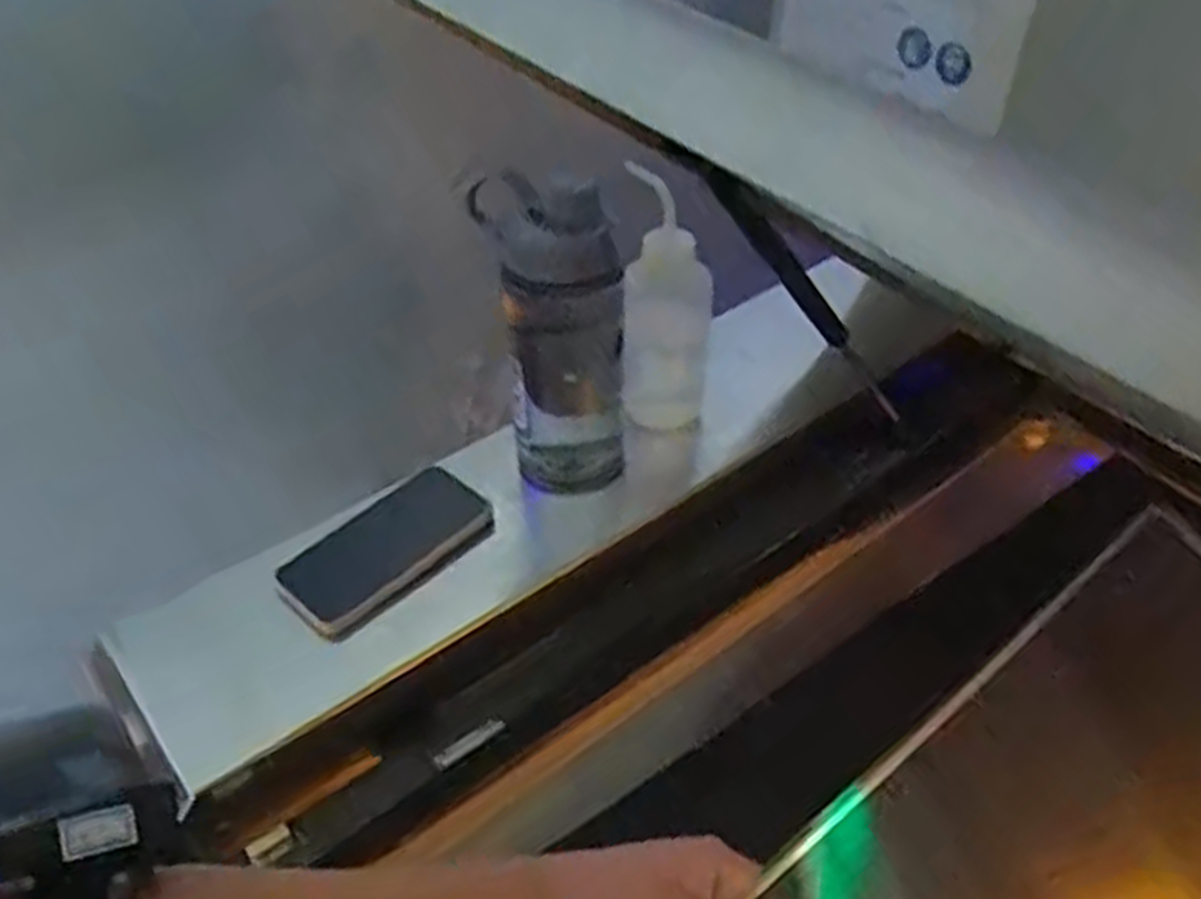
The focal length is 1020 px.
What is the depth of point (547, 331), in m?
0.72
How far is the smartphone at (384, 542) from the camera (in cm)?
75.5
